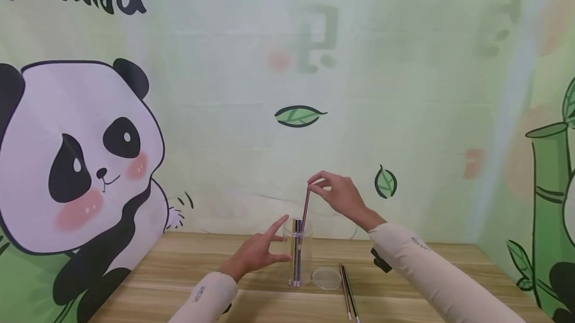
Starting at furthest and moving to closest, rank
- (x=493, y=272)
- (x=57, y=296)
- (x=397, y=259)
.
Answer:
(x=493, y=272) > (x=57, y=296) > (x=397, y=259)

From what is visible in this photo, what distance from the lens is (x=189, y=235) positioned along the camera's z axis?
90.9 cm

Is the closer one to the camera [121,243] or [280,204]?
[121,243]

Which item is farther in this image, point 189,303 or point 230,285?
point 230,285

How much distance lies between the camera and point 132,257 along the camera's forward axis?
0.725 metres

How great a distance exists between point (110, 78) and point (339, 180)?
56.3 centimetres

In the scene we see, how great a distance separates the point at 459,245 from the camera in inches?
35.10

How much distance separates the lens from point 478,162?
742 millimetres

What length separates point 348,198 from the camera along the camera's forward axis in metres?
0.534

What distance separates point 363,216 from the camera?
50.3cm

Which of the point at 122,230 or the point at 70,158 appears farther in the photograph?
the point at 122,230

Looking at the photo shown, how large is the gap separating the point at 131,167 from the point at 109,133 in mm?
128

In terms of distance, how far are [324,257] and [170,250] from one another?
1.552 ft

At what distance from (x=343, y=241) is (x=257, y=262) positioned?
1.295ft

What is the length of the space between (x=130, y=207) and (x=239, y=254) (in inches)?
13.64

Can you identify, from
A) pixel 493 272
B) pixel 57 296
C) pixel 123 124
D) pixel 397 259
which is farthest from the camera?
pixel 493 272

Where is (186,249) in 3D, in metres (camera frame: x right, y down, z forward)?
(-0.314, 0.306, 0.838)

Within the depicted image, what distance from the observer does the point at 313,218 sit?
900 mm

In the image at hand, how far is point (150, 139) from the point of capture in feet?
2.443

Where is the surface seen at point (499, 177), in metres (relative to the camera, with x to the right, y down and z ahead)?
(0.555, 0.047, 0.726)

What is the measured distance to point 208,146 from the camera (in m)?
0.784

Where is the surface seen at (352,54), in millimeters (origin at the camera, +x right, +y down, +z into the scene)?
(164, -302, 678)

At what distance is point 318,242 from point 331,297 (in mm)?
231
